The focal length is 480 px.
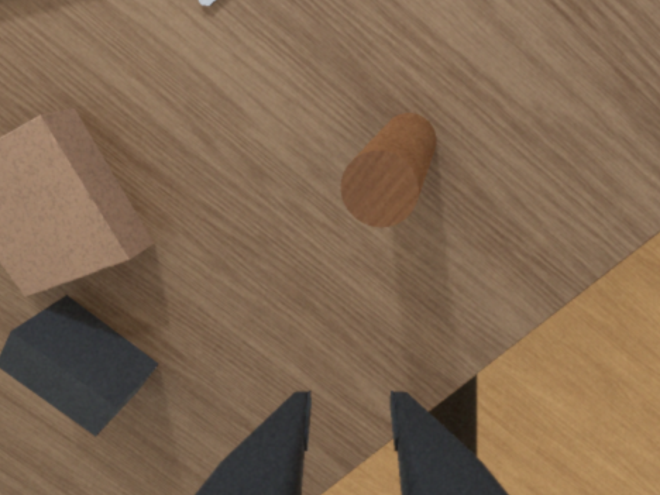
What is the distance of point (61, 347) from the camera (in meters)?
0.329

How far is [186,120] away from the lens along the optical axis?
280 mm

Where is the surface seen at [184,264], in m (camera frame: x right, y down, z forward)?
(-0.095, 0.011, 0.321)

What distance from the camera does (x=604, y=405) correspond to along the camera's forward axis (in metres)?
1.179

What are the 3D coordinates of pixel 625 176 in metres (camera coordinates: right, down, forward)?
(0.143, -0.034, 0.229)

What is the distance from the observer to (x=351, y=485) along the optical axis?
1.536 m

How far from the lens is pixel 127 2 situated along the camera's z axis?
0.262 metres

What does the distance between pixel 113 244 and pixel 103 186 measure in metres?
0.035

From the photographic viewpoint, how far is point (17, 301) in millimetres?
377

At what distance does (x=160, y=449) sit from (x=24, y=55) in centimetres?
30.5

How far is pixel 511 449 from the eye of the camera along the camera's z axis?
1309 mm

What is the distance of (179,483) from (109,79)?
1.084ft

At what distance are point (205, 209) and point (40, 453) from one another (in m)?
0.331

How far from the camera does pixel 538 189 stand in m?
0.242
